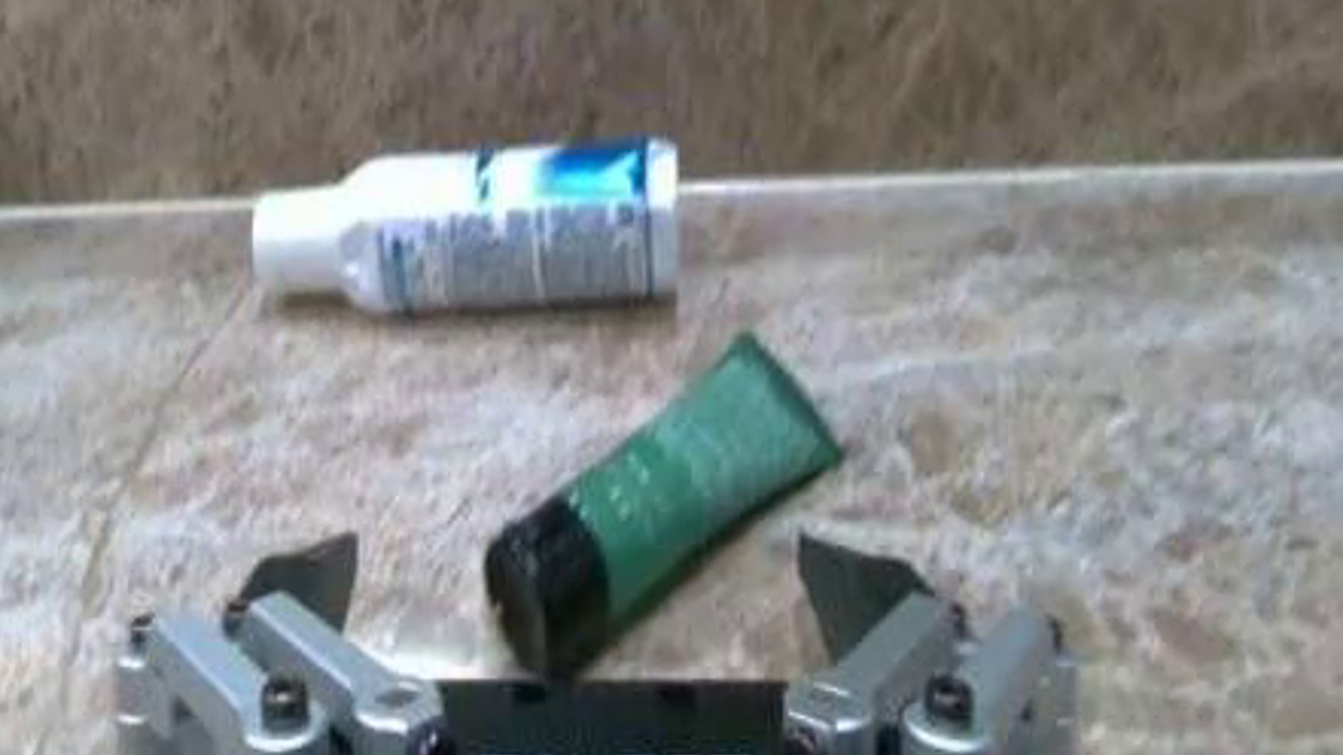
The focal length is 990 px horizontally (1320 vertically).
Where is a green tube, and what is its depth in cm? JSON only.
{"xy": [662, 491], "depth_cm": 22.6}
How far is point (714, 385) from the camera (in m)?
0.255
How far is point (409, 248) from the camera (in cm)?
31.7
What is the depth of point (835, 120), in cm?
37.1
